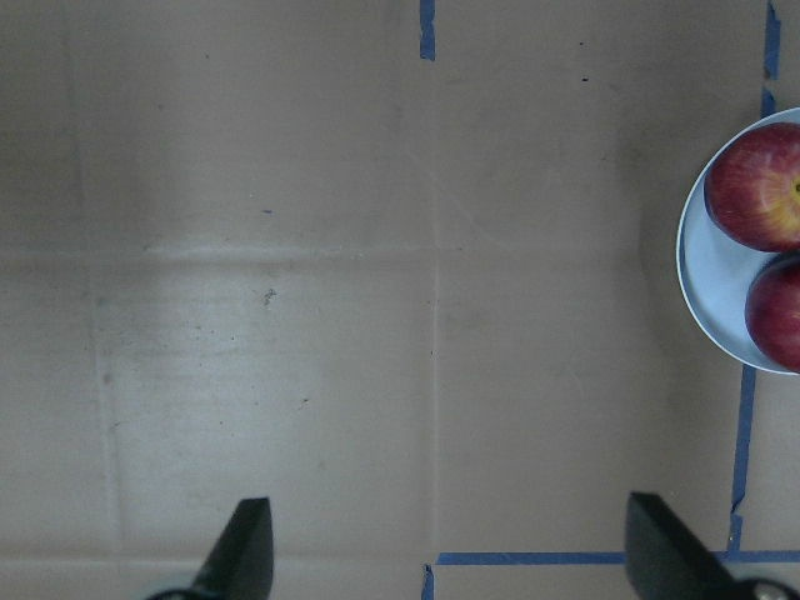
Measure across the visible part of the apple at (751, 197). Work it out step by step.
Real size ≈ 7.2 cm
Edges: (751, 130), (751, 248)
Apparent size = 248 − 130 = 118 px
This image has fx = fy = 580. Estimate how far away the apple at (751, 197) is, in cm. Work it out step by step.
Distance = focal length × real size / apparent size = 580 × 7.2 / 118 = 35.4 cm
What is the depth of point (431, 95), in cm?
39.9
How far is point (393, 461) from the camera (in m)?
0.441
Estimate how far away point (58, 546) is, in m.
0.455
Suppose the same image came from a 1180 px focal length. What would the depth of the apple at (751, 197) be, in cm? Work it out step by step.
Distance = focal length × real size / apparent size = 1180 × 7.2 / 118 = 72.0 cm
